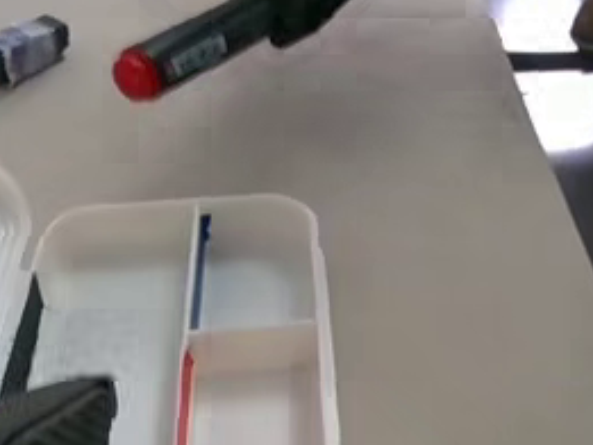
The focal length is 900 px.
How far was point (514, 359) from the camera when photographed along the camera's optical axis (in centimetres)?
27.3

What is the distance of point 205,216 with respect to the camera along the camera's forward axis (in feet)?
1.007

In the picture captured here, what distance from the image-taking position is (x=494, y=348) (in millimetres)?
277

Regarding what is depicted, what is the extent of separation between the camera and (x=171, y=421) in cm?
25.2

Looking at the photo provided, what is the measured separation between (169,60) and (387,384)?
0.143 metres

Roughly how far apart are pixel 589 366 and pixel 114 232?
0.530ft

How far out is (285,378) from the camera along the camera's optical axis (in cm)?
26.5

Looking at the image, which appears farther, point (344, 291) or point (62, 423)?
point (344, 291)

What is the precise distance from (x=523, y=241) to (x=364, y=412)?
0.326 ft

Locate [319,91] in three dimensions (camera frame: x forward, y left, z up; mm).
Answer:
(403, -10, 56)

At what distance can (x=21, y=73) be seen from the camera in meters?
0.415

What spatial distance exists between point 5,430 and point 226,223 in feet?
0.769

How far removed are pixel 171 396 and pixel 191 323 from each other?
28mm

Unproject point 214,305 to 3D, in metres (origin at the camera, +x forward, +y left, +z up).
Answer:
(0.288, 0.026, -0.027)

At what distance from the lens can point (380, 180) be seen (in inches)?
13.79

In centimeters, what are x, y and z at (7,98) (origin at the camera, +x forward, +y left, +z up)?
(41.2, 12.6, 5.3)

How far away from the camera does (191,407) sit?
25.7 cm

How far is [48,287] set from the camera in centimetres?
29.8

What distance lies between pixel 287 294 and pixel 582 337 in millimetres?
96
